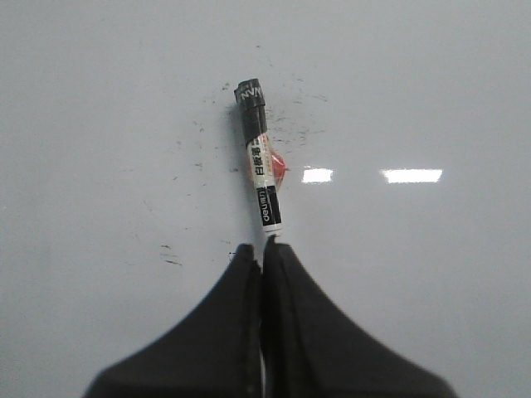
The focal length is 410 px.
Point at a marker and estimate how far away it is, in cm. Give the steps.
Position in the image: (250, 95)
Endpoints: (246, 80), (278, 234)
Size in pixels = √((278 - 246)² + (234 - 80)²) = 157 px
Physical size ≈ 11.2 cm
Depth = focal length × physical size / size in pixels = 410 × 11.2 / 157 = 29.2 cm
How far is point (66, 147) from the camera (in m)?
0.326
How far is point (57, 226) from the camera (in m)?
0.322
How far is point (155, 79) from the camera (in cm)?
32.8
